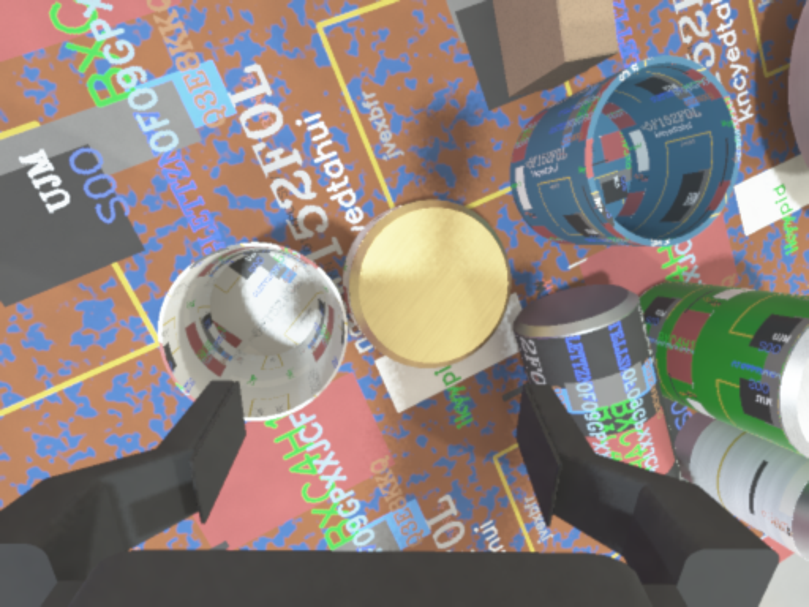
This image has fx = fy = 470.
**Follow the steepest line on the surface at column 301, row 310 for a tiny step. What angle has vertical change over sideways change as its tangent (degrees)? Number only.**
0

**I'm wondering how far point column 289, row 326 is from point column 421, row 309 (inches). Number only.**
3

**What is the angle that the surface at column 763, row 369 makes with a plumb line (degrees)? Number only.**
0

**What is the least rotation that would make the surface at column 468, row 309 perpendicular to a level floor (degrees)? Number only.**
90

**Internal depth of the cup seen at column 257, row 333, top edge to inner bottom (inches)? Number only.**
3

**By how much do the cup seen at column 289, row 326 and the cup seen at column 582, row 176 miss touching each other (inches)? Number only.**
5

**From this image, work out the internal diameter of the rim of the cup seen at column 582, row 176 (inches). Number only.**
3

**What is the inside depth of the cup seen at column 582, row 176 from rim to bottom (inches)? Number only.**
3

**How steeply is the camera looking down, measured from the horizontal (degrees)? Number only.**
74

